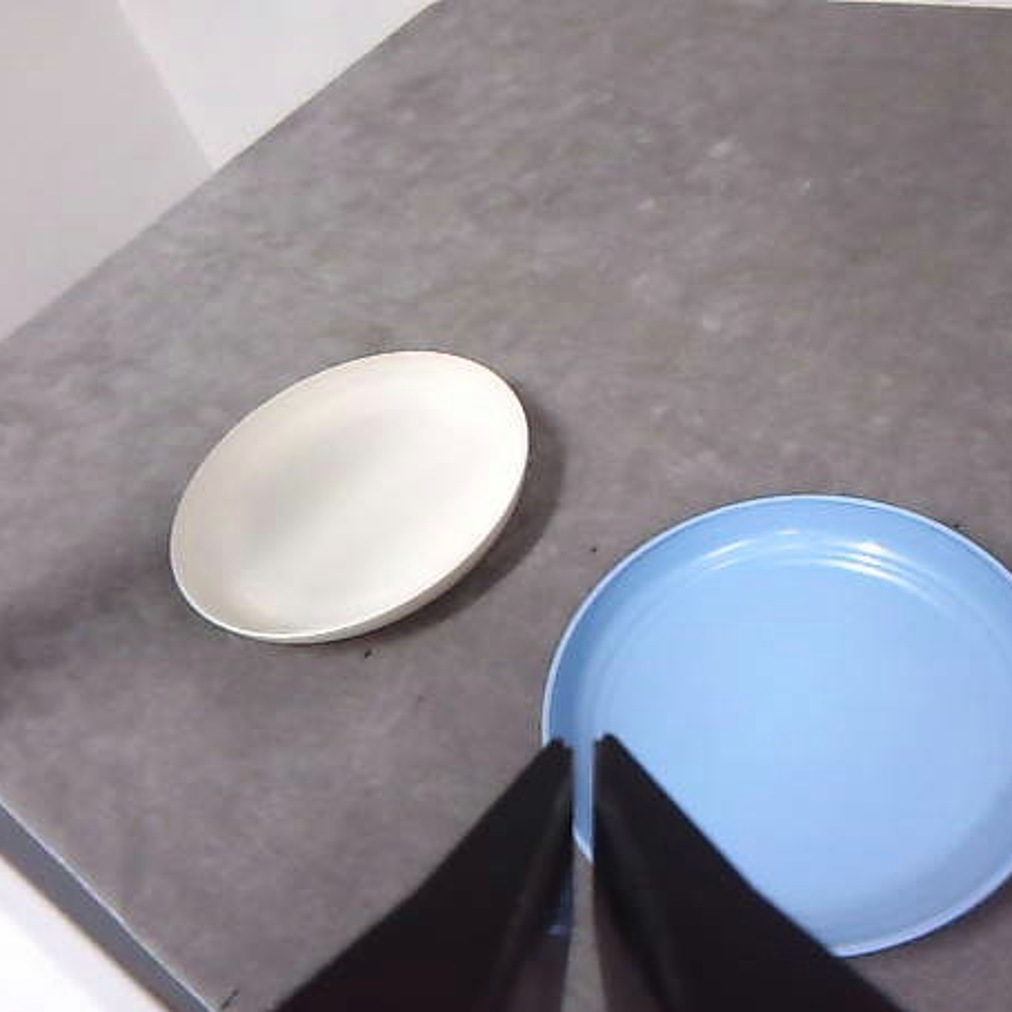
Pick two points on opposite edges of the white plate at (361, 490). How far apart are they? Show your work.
Actual size ≈ 19.8 cm
Opposite edges: (185, 598), (517, 399)
Apparent size = √((517 − 185)² + (598 − 399)²) = 387 px
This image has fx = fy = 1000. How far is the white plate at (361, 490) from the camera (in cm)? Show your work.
Depth = focal length × actual size ÷ apparent size = 1000 × 19.8 ÷ 387 = 51.2 cm
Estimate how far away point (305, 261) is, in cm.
73.2
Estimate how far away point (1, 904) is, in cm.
45.2
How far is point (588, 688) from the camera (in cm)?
42.6
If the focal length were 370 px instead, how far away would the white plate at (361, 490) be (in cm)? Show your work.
Depth = focal length × actual size ÷ apparent size = 370 × 19.8 ÷ 387 = 18.9 cm
